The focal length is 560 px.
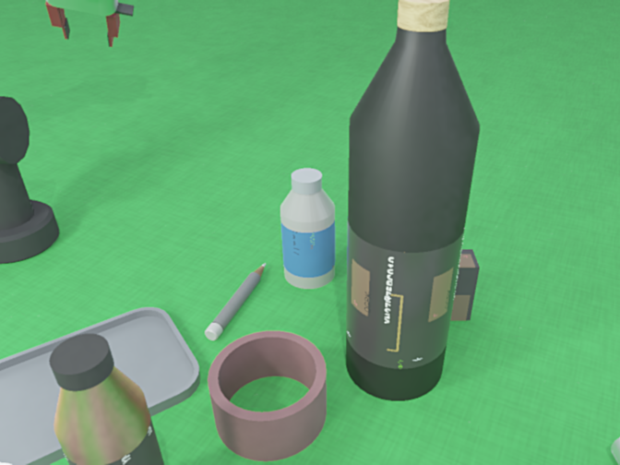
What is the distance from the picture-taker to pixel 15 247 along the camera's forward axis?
632 millimetres

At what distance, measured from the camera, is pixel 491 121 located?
955 mm

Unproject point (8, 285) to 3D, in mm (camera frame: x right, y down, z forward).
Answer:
(-320, 57, 611)

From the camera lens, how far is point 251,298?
581 mm

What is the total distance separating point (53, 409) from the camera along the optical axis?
1.538 ft

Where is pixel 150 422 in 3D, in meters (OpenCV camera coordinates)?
(-0.097, 0.116, 0.345)

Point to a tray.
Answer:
(30, 390)

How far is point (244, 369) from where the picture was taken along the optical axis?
0.476 meters

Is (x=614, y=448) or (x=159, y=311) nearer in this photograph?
(x=614, y=448)

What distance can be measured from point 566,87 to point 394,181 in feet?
2.990

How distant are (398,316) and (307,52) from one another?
103.0 centimetres

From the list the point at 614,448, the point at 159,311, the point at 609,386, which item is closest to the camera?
the point at 614,448

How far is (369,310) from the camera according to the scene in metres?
0.421

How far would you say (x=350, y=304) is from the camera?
444 millimetres

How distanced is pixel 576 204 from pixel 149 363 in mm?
562

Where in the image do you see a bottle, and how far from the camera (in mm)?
[100, 408], 309 mm

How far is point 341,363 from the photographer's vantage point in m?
0.502

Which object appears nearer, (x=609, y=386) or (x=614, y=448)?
(x=614, y=448)

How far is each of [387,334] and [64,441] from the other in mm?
227
